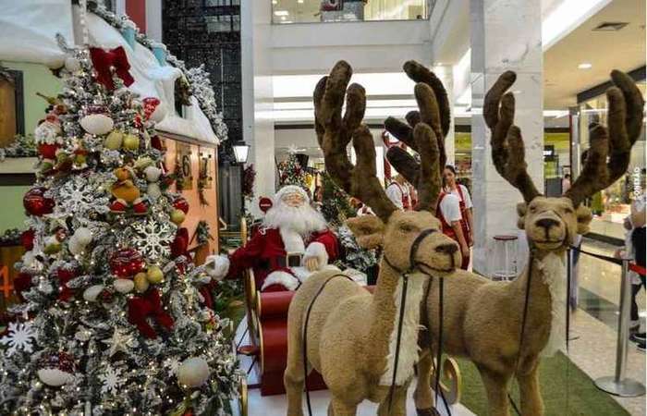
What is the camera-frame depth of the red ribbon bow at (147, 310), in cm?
288.1
